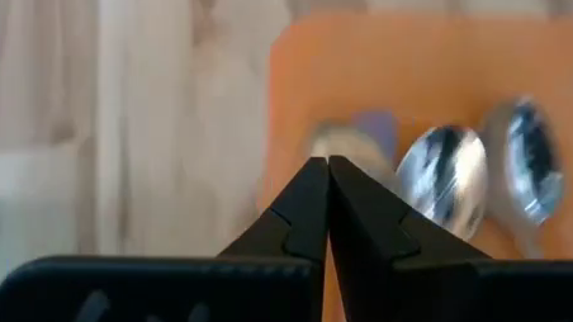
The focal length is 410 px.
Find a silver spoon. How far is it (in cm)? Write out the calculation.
Position in the image: (444, 166)
Edge pixels: (410, 149), (485, 196)
Span in the image = √((485 - 410)² + (196 - 149)²) = 89 px
Real span ≈ 3.3 cm
Distance from the camera = focal length · real span / span in the image = 410 · 3.3 / 89 = 15.2 cm
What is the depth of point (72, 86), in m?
0.185
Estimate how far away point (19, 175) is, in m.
0.170
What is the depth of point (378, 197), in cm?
8.0
